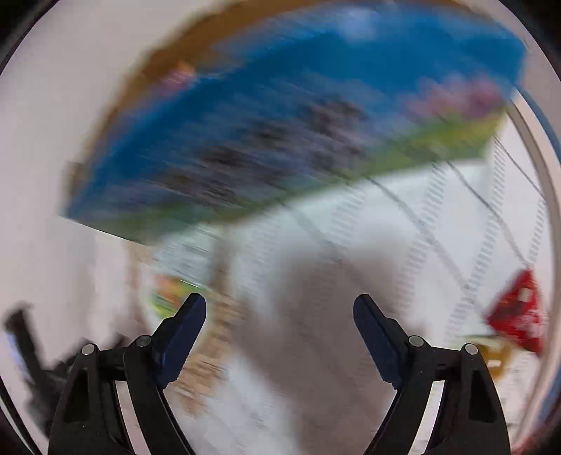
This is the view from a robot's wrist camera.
Now determine: the spot at x=193, y=166 or the spot at x=255, y=372, which is farther from the camera?
the spot at x=255, y=372
Now determine: the spot at x=289, y=372 or the spot at x=418, y=329, which is farther from the camera?
the spot at x=289, y=372
Now determine: the spot at x=182, y=209 or the spot at x=166, y=348, which is farther from the camera?
the spot at x=182, y=209
Report the depth value at the spot at x=249, y=350. [mm]
159 millimeters
Between the spot at x=289, y=372 and the spot at x=193, y=166, what's the distance in mm?
159 millimeters
Q: distance between the spot at x=418, y=329 and the spot at x=255, y=372 in mm?
130 millimeters
